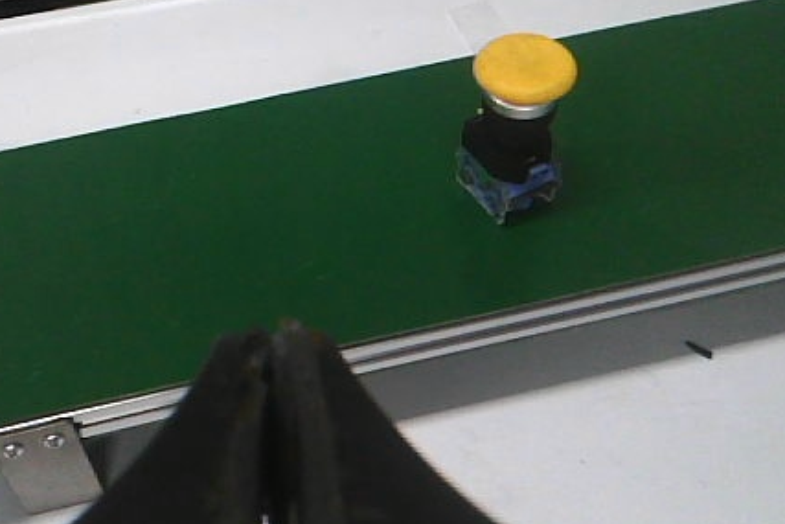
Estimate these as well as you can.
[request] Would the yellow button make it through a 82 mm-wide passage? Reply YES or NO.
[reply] YES
